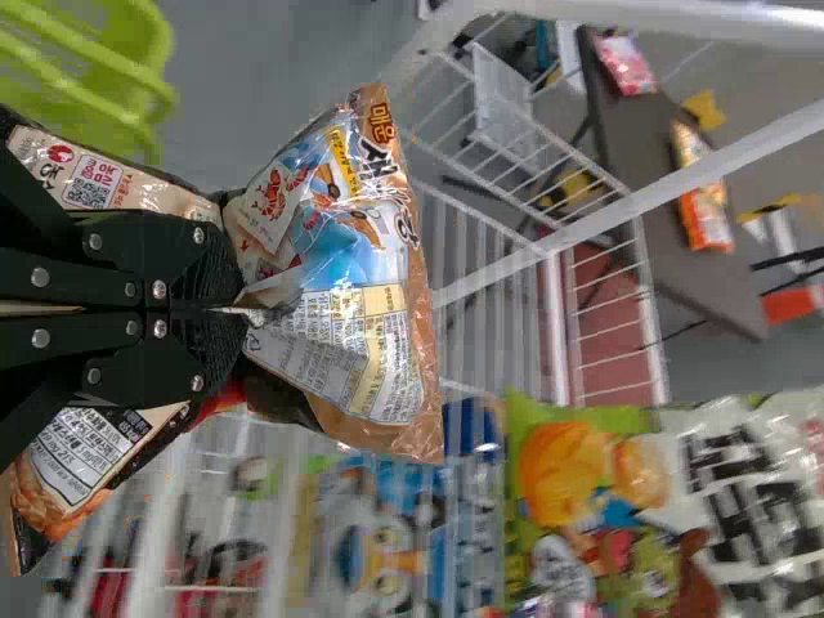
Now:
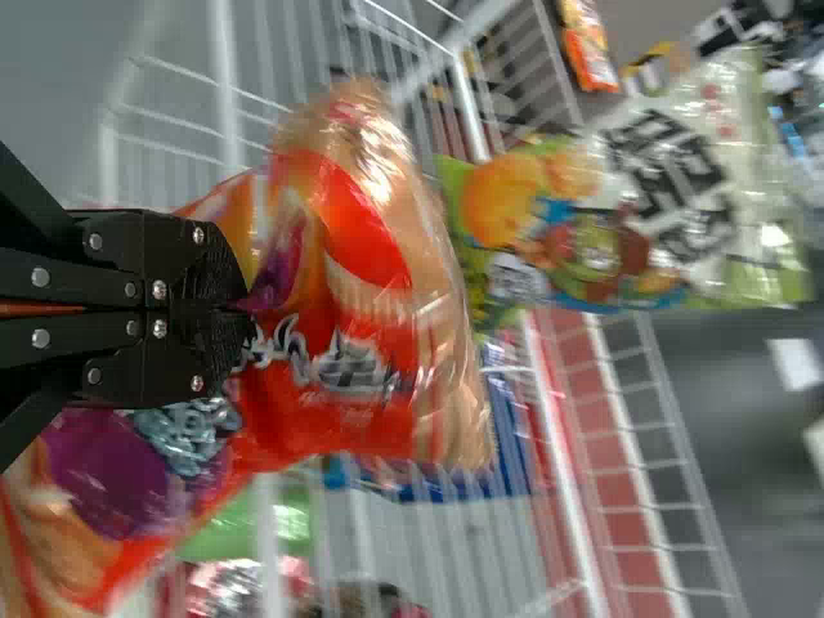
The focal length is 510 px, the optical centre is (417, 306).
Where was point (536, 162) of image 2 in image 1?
[604, 445]
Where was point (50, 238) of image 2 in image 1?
on the gripper
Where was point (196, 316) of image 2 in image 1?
on the gripper
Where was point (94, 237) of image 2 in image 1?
on the gripper
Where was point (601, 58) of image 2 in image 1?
[724, 222]
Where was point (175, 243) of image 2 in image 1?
on the gripper
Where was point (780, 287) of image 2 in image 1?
out of view
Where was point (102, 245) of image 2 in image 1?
on the gripper
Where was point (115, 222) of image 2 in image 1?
on the gripper
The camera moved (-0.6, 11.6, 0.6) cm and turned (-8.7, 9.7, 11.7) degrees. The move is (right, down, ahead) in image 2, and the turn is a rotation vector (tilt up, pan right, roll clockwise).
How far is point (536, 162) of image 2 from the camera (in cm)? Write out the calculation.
Same point in image 1: (604, 445)
Lens distortion: small
Without the rotation = (604, 445) rotated by (8.7, -9.7, -11.7) degrees = (523, 331)
Parallax in y = 331 − 162 = 169 px
Pixels from centre = 331 − 306 = 25 px
Depth = (focal length × move down − pixels from centre × move ahead) ÷ parallax = (510 × 11.6 − 25 × 0.6) ÷ 169 = (5916 − 15) ÷ 169 = 5901 ÷ 169 = 34.9 cm
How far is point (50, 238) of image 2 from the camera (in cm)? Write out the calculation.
Same point in image 1: it moves with the camera, so can't triangulate
Depth ≈ 10.3 cm
